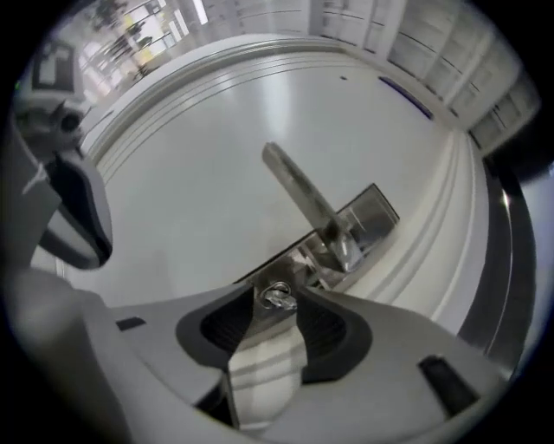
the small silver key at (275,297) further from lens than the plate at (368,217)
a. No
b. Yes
a.

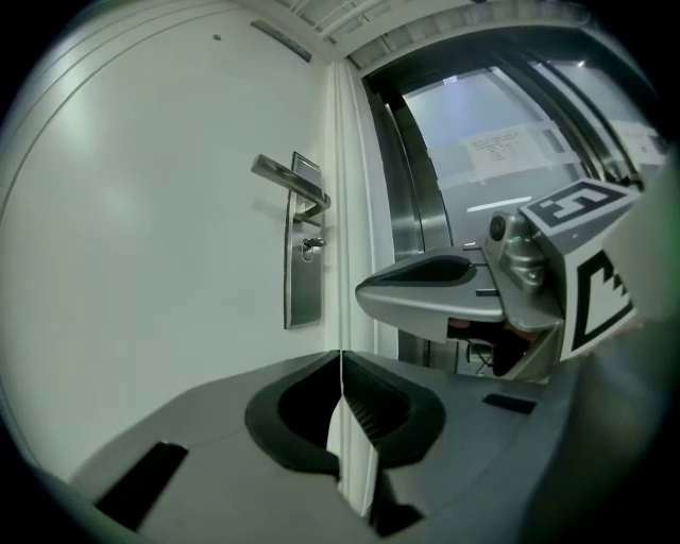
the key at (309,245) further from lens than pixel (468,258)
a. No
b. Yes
b.

